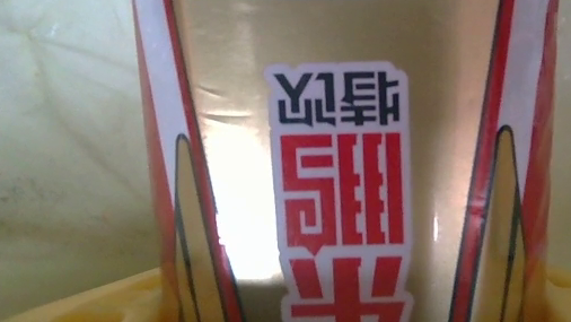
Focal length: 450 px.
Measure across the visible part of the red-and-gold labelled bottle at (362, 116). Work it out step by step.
Real span ~ 5.3 cm
Edges: (146, 116), (551, 116)
Span in pixels = 551 - 146 = 405 px
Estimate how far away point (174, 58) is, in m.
0.054
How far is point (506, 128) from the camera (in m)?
0.055
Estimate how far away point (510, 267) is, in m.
0.061
